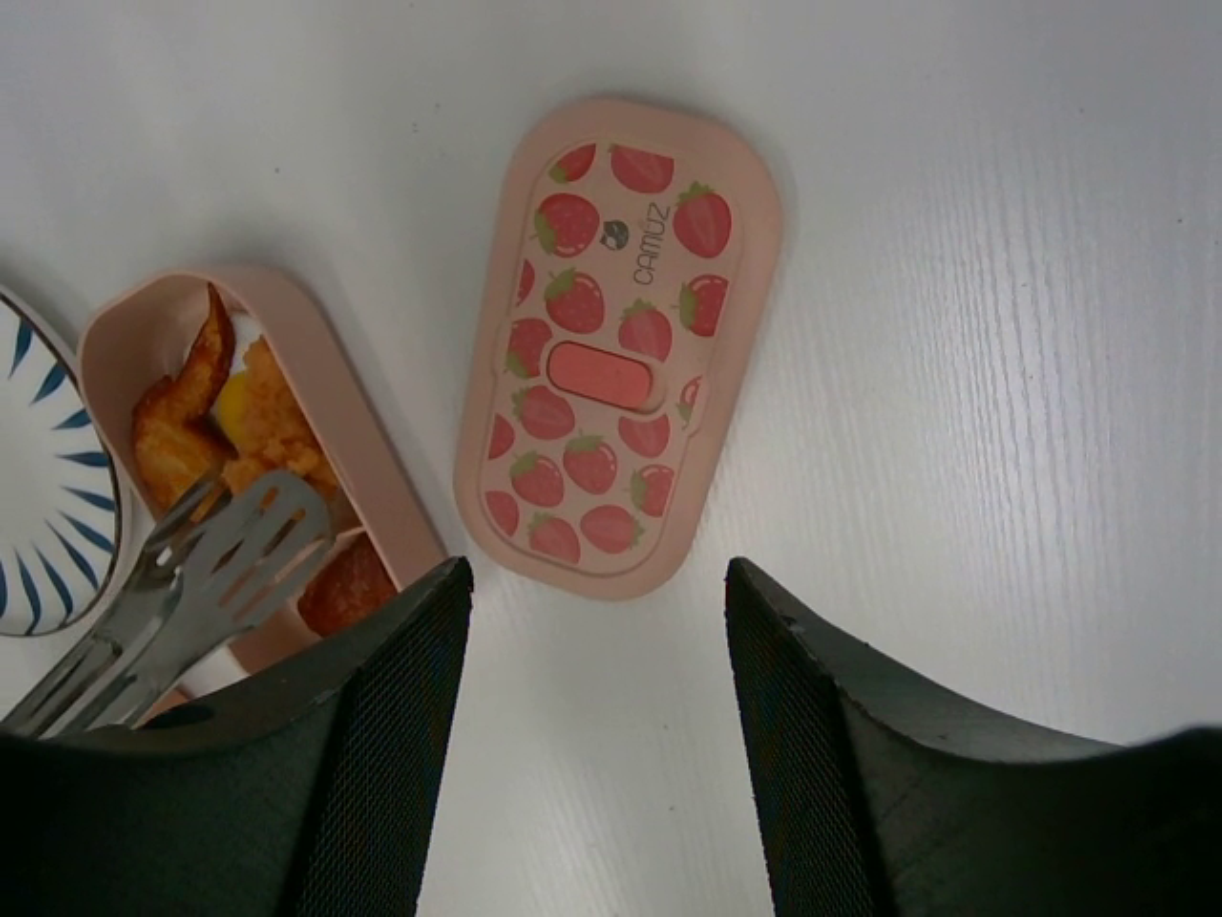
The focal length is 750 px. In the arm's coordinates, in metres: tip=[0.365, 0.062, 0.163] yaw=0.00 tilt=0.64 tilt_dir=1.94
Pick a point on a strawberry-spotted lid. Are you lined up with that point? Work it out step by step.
Strawberry-spotted lid: pixel (638, 230)
Where the gripper would land if it went straight down: (694, 419)
Offset right in the picture ~ -0.022 m
Offset up in the picture ~ 0.068 m
Picture right, in the arm's axes = (cos(yaw), sin(yaw)) = (cos(0.00), sin(0.00)) = (1.000, 0.000)
Picture up, in the arm's axes = (-sin(yaw), cos(yaw)) = (0.000, 1.000)
Move = offset right * picture right + offset up * picture up = -0.022 * (1.000, 0.000) + 0.068 * (0.000, 1.000) = (-0.022, 0.068) m
Goal = tip + move = (0.365, 0.062) + (-0.022, 0.068) = (0.343, 0.130) m
Length of the move = sqrt((-0.022)**2 + 0.068**2) = 0.071 m
Lined up (within 0.02 m)? 0.071 >= 0.02, so no
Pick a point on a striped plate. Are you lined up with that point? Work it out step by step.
Striped plate: pixel (62, 516)
Where the gripper would land if it went straight down: (694, 419)
Offset right in the picture ~ -0.325 m
Offset up in the picture ~ -0.072 m
Picture right, in the arm's axes = (cos(yaw), sin(yaw)) = (cos(0.00), sin(0.00)) = (1.000, 0.000)
Picture up, in the arm's axes = (-sin(yaw), cos(yaw)) = (0.000, 1.000)
Move = offset right * picture right + offset up * picture up = -0.325 * (1.000, 0.000) + (-0.072) * (0.000, 1.000) = (-0.325, -0.072) m
Goal = tip + move = (0.365, 0.062) + (-0.325, -0.072) = (0.040, -0.010) m
Length of the move = sqrt((-0.325)**2 + (-0.072)**2) = 0.333 m
Lined up (within 0.02 m)? 0.333 >= 0.02, so no
